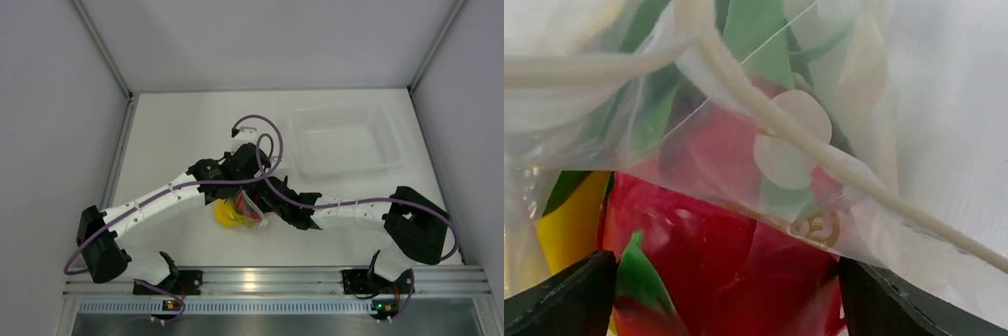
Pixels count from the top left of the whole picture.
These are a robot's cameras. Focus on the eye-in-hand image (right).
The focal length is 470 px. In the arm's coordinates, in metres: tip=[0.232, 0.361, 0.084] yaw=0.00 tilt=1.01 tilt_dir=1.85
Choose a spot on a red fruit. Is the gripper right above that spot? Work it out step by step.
Red fruit: at (726, 322)
Spot straight below the gripper: (725, 259)
Gap right in the picture: about 0.010 m
Gap up in the picture: about -0.016 m
Picture right, in the arm's axes = (cos(yaw), sin(yaw)) = (cos(0.00), sin(0.00)) = (1.000, 0.000)
Picture up, in the arm's axes = (-sin(yaw), cos(yaw)) = (0.000, 1.000)
Move = gap right * picture right + gap up * picture up = 0.010 * (1.000, 0.000) + (-0.016) * (0.000, 1.000) = (0.010, -0.016) m
Goal = tip + move = (0.232, 0.361) + (0.010, -0.016) = (0.242, 0.345) m
Length of the move = sqrt(0.010^2 + (-0.016)^2) = 0.019 m
Lined up (within 0.02 m)? 0.019 < 0.02, so yes
